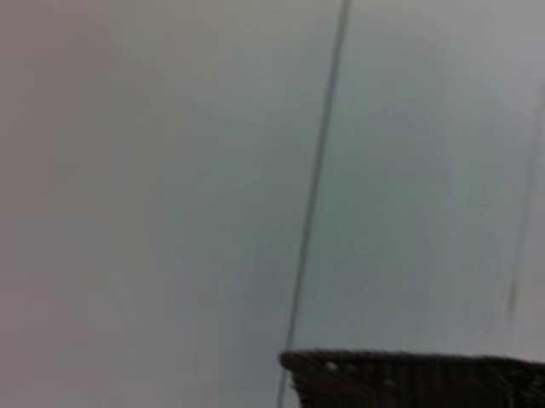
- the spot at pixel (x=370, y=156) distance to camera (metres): 0.494
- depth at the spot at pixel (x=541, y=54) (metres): 0.634
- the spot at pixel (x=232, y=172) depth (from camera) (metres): 0.422
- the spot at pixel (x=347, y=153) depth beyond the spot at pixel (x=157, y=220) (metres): 0.093
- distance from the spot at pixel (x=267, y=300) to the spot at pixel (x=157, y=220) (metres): 0.117
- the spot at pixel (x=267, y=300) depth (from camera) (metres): 0.434
